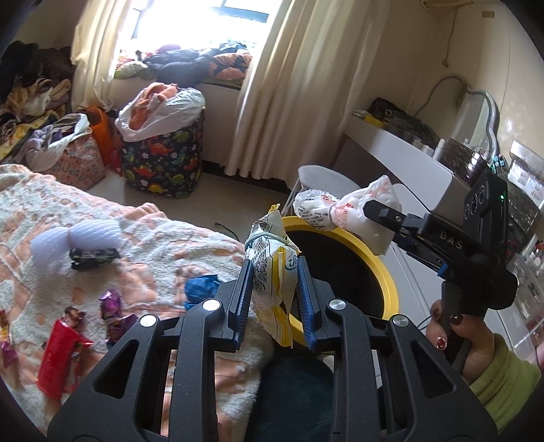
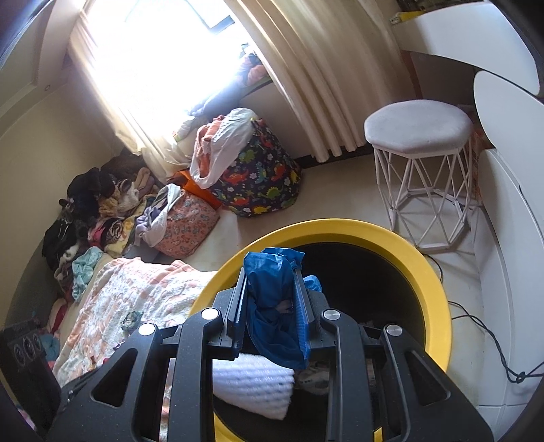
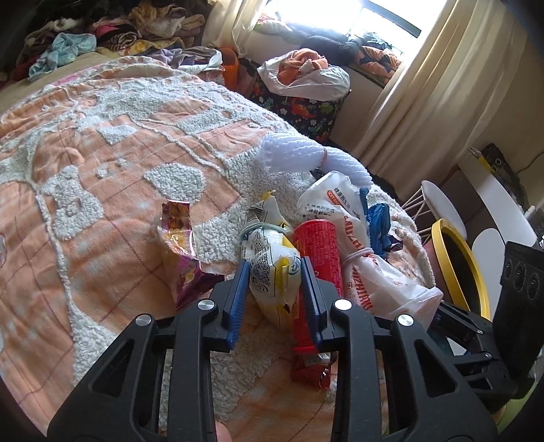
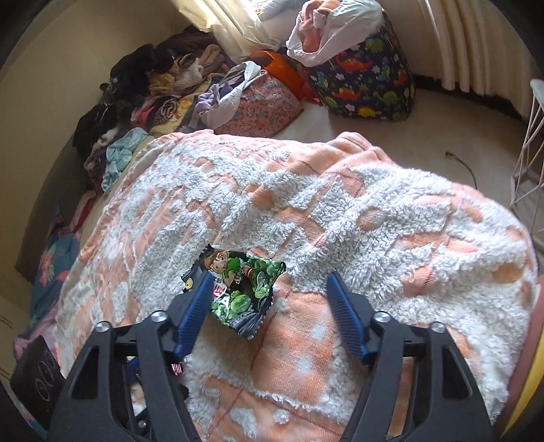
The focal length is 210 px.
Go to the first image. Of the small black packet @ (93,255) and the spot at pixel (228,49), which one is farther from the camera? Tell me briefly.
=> The spot at pixel (228,49) is farther.
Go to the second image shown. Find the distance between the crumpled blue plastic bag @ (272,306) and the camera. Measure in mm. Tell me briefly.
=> About 105mm from the camera.
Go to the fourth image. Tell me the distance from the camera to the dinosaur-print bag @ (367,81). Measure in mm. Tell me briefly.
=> Looks like 626mm.
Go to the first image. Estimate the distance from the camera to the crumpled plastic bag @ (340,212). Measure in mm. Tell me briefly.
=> About 220mm.
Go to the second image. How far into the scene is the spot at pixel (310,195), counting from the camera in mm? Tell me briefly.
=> About 1179mm.
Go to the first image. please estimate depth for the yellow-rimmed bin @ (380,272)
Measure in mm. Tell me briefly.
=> The depth is 354mm.
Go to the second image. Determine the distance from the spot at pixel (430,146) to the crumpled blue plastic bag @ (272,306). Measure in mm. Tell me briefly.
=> Just about 489mm.
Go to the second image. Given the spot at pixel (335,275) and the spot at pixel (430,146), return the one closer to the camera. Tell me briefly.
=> The spot at pixel (335,275) is nearer.
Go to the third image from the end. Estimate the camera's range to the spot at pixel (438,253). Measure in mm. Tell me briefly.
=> Roughly 566mm from the viewpoint.
